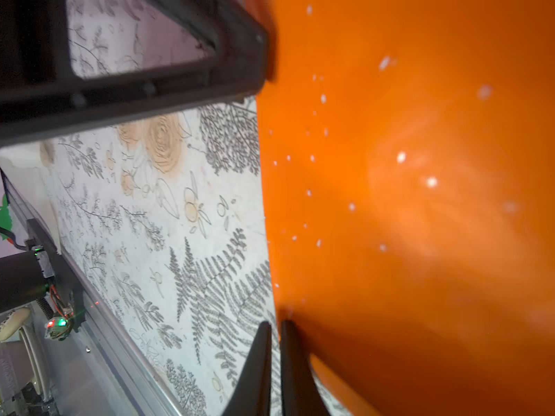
The real-world distance between the point at (117,248) and the point at (436,14) is approximately 9 inches.
In this photo, of the point at (117,248) and the point at (214,384), the more distant one is the point at (117,248).
The straight-line distance between the point at (156,374) and the point at (30,259) is 10 inches.
The point at (436,14) has a depth from the camera of 2 inches.
The distance between the lens and the point at (282,356) is 3 inches.
